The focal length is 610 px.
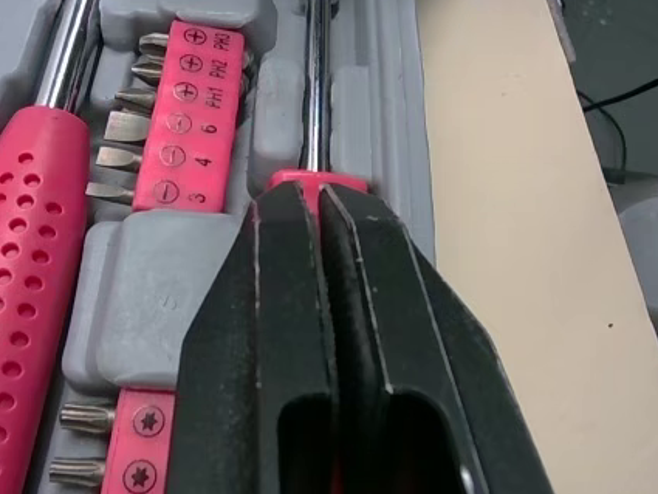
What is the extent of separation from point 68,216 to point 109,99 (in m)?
0.031

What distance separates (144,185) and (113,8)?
0.045 meters

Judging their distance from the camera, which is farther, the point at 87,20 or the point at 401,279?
the point at 87,20

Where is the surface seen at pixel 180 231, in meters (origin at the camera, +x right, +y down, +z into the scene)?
(-0.024, -0.003, 0.098)

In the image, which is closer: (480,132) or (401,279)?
(401,279)

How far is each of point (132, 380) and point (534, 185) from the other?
3.75 inches

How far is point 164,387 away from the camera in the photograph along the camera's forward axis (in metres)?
0.087

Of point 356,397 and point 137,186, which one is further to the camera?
point 137,186

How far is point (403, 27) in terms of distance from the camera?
0.442ft

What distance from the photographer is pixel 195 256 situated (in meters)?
0.096

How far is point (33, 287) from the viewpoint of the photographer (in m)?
0.092

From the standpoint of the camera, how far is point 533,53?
15.9 centimetres

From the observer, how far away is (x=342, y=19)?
141 millimetres

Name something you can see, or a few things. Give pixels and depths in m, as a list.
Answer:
- pink-handled screwdriver [315, 65]: 0.125 m
- hammer [17, 313]: 0.089 m

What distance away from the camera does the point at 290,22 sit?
136mm

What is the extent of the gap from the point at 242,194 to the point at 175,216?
0.018 meters

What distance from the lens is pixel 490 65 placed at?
0.506ft

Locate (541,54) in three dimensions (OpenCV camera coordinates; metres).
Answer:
(0.054, -0.049, 0.159)
